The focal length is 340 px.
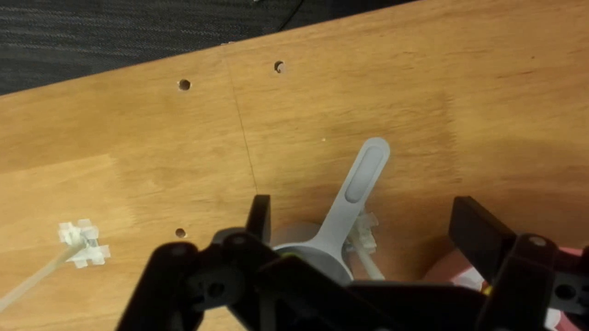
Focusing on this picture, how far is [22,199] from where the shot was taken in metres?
0.315

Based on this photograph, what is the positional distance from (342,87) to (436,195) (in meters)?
0.117

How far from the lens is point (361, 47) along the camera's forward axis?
25.7 centimetres

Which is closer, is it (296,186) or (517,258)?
(517,258)

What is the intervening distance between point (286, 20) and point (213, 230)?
0.787 meters

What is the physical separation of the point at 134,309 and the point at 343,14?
0.975 meters

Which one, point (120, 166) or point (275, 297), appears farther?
point (120, 166)

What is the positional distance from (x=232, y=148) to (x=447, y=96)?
17.7 centimetres

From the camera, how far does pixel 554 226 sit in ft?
0.906

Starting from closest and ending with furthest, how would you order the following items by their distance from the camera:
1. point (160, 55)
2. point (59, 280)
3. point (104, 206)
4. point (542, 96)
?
point (542, 96), point (104, 206), point (59, 280), point (160, 55)

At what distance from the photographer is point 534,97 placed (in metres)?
0.255

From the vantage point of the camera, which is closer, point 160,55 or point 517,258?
point 517,258

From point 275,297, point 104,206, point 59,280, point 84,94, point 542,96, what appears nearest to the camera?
point 275,297

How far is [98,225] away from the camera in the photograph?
1.031 ft

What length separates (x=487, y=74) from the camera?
0.833 feet

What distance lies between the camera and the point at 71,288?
334mm

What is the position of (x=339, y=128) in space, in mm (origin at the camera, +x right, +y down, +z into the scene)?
(35, -31, 273)

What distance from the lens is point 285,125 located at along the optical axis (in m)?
0.276

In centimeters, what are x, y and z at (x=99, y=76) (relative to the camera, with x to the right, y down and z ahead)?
(-16.3, -7.5, 28.0)

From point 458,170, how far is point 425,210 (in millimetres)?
41

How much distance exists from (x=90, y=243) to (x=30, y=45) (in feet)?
3.286

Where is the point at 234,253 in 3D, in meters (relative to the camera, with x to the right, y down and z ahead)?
(-0.020, 0.028, 0.109)

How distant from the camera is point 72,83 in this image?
28.3 cm
